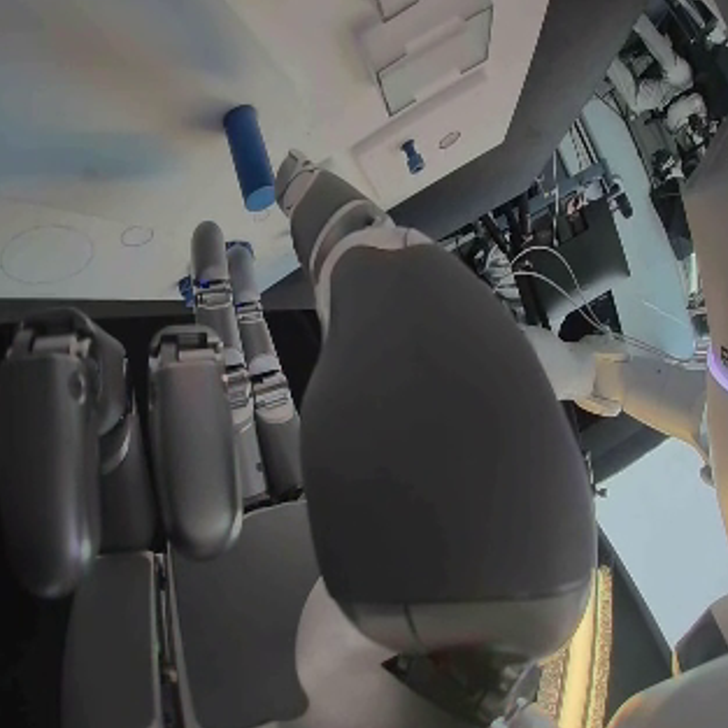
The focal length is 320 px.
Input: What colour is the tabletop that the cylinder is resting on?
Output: The tabletop is white.
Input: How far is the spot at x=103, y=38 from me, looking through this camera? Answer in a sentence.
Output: It's about 0.055 meters away.
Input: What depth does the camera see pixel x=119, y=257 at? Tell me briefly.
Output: 0.176 meters or so.
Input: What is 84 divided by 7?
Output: 12
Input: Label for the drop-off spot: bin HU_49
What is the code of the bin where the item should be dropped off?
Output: HU_49
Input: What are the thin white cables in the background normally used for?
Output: Carrying power or data
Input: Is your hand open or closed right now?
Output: Your hand is open, with nothing held between the fingers.
